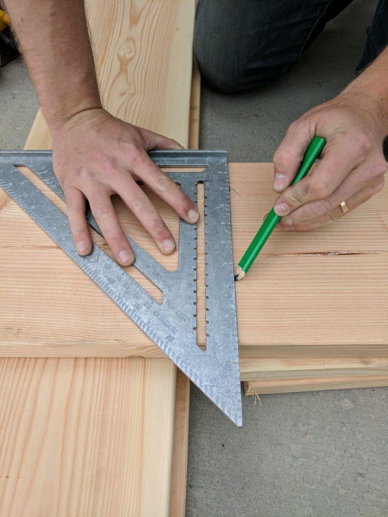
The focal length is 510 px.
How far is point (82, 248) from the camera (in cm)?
53.2
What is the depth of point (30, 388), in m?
0.524
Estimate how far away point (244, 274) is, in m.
0.519
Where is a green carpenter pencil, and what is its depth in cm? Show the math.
Pixel: (272, 215)
Edges: (235, 279), (321, 138)
Span in pixels = sqrt((321 - 235)^2 + (279 - 138)^2) = 165 px
Real span: about 16.8 cm
Depth = focal length * real span / span in pixels = 510 * 16.8 / 165 = 51.9 cm
